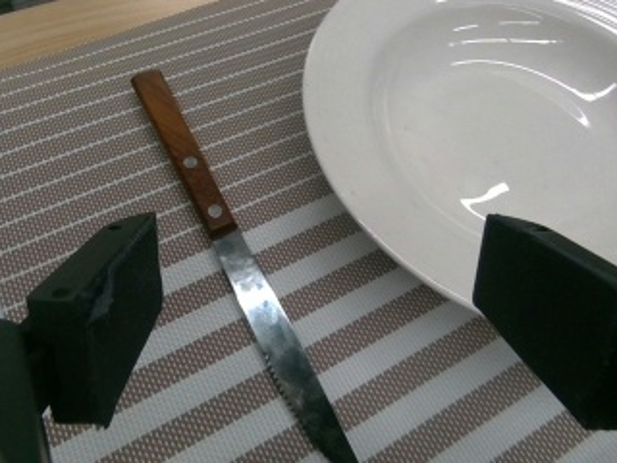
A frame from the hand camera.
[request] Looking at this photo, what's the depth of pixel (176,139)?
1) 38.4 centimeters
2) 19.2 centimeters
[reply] 2)
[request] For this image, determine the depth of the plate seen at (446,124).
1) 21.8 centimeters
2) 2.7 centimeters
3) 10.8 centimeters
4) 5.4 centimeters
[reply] 1)
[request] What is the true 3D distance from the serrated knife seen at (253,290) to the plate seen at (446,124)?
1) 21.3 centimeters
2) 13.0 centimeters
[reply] 2)
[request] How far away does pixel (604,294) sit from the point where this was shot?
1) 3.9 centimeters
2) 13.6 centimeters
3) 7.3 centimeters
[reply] 3)
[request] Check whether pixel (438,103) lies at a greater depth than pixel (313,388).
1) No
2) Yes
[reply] 2)
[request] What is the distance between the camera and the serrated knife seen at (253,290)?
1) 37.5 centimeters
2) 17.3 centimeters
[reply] 2)
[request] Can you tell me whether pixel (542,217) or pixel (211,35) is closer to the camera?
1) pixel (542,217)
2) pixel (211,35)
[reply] 1)
